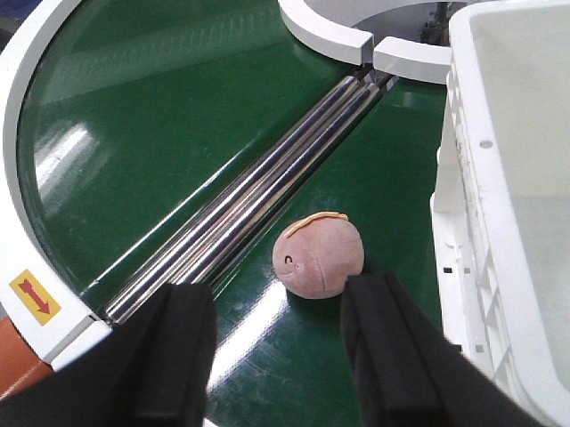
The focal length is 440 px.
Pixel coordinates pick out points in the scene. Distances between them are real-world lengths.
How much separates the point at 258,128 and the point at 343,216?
0.820 feet

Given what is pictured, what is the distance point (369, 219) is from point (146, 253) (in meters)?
0.270

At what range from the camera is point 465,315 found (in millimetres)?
399

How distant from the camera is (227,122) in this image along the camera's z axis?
66.2 cm

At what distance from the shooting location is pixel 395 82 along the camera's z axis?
646 millimetres

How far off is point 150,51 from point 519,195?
26.48 inches

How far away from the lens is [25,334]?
0.446 m

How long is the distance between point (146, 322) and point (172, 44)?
82.3 cm

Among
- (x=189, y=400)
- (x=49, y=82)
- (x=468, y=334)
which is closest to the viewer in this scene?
(x=189, y=400)

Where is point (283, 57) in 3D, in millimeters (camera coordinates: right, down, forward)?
(19, -237, 738)

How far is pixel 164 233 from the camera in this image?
55.4cm

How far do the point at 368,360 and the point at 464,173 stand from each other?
0.776 feet

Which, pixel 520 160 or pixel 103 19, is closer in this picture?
pixel 520 160

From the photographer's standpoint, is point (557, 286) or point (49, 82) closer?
point (557, 286)

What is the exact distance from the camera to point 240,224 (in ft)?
1.767

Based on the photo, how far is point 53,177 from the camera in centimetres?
64.9

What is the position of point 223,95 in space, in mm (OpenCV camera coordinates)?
(-79, -165, 705)

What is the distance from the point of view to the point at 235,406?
403 mm

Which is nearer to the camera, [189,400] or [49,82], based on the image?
[189,400]

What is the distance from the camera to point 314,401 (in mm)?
392

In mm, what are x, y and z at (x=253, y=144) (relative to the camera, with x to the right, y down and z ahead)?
(-27, -76, 623)

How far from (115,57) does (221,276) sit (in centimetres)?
55.0

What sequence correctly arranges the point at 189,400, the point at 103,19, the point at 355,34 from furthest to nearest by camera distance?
the point at 103,19, the point at 355,34, the point at 189,400
